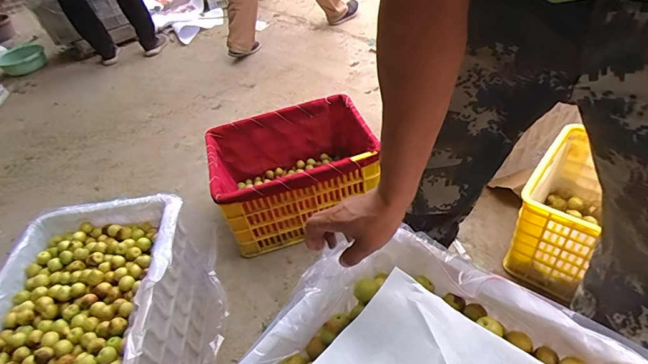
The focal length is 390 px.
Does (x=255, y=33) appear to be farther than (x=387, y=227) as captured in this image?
Yes

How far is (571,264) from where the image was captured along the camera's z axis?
0.91 meters

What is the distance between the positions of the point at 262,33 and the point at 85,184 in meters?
1.58

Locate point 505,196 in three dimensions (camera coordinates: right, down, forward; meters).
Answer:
(0.575, 0.047, 1.224)

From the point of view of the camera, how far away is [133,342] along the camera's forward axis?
2.206 ft

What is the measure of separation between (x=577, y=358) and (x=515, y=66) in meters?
0.39

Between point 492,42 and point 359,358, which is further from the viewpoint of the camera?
point 492,42

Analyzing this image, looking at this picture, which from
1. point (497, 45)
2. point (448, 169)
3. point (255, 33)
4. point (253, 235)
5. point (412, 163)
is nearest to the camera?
point (412, 163)

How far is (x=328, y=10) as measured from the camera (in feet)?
8.17

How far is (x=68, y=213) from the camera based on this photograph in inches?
36.46

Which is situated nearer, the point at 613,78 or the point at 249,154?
the point at 613,78

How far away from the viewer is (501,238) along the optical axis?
1193 millimetres

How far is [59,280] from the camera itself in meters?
0.84

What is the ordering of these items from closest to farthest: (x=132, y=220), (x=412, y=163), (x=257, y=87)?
(x=412, y=163) → (x=132, y=220) → (x=257, y=87)

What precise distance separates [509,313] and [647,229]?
0.23 meters

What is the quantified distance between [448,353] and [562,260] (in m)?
0.60

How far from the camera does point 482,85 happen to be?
1.956ft

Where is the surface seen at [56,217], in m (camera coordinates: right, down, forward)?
(-0.635, 0.084, 0.916)

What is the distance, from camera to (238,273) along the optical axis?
1.16m

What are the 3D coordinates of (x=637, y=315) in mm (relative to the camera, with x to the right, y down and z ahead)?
(523, 222, 643)

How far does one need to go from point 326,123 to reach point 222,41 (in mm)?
1598

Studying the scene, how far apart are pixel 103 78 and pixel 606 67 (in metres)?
2.50

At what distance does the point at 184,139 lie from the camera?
171.1cm
